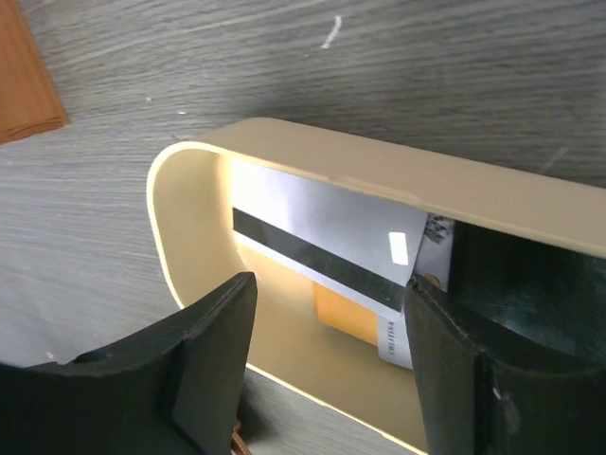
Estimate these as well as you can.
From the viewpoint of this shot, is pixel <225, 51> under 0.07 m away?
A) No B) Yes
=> A
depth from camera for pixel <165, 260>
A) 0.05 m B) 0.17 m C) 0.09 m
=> B
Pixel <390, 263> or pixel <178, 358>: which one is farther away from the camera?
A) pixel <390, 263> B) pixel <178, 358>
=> A
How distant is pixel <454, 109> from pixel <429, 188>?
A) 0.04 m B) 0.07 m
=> A
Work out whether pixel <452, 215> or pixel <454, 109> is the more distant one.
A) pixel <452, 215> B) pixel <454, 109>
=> B
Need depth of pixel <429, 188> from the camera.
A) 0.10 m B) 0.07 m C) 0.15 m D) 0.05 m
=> A
